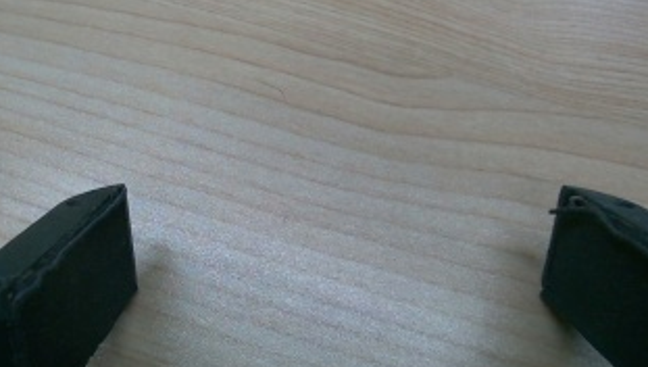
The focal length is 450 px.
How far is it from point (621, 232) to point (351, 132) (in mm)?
62

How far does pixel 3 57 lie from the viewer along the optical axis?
0.122 meters

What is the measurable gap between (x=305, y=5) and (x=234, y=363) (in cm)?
10.1

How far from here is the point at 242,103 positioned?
11.8cm

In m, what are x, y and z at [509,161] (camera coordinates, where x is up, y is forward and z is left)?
(0.005, 0.113, -0.045)

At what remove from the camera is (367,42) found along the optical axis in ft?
0.423

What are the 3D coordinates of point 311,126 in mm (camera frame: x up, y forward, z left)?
(15, 116, 3)

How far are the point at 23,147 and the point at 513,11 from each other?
14.1cm

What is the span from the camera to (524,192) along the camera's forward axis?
4.32 inches

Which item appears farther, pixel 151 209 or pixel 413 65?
pixel 413 65

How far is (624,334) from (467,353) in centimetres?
3.0

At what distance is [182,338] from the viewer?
0.092 meters

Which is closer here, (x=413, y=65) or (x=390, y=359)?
(x=390, y=359)

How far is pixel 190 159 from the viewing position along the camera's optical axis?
11.0 centimetres

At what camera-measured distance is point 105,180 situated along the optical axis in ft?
0.349

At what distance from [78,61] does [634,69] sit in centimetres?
15.4

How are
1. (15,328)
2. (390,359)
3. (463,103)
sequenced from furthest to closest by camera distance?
(463,103) → (390,359) → (15,328)

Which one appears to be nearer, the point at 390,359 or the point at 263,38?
the point at 390,359

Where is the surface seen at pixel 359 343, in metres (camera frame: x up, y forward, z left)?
(-0.032, 0.093, -0.007)

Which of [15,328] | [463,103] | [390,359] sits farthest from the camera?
[463,103]

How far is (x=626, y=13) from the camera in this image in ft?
0.453

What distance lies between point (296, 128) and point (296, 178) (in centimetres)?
1.4

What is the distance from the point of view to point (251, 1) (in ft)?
0.442
